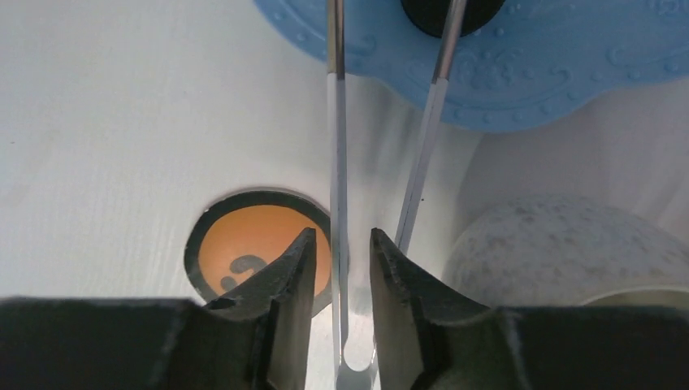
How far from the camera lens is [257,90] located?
0.172 m

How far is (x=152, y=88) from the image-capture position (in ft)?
0.573

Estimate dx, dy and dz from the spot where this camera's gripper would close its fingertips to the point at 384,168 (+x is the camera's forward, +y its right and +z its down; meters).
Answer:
(0.028, 0.020, -0.030)

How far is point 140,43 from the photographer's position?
170mm

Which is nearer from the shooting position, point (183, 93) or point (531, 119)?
point (531, 119)

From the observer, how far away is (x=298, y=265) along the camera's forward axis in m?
0.101

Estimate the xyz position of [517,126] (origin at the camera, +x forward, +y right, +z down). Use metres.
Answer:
(0.147, 0.072, -0.029)

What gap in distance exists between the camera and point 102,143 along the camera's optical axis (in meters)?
0.184

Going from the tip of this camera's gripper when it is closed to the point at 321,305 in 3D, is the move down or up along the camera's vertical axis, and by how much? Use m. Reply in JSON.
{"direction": "down", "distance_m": 0.045}

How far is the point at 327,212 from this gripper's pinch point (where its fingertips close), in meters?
0.037

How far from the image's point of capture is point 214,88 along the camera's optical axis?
173 mm

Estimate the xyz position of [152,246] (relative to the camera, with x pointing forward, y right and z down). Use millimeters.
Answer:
(196, -110, 29)

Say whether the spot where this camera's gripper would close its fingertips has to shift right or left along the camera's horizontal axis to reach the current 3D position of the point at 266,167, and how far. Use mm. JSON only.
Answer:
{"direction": "left", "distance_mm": 40}

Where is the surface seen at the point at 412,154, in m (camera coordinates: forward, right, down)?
(0.174, 0.032, -0.020)

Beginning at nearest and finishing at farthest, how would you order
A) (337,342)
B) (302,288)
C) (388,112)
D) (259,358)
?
(259,358) → (302,288) → (388,112) → (337,342)

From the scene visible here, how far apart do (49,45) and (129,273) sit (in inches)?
4.93

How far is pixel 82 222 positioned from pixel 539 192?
0.247 m

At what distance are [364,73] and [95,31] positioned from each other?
135 mm

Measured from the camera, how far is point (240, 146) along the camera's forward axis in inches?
7.05

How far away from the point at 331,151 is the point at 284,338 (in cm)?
12.1

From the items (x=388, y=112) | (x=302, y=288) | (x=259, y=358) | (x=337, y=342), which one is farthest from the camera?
(x=337, y=342)

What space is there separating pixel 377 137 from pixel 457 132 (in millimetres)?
39

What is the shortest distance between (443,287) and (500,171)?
107 mm

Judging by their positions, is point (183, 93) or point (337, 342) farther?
point (337, 342)

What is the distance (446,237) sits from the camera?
0.184 meters

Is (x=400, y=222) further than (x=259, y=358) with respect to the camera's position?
Yes

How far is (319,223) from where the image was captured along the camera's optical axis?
18.6 centimetres
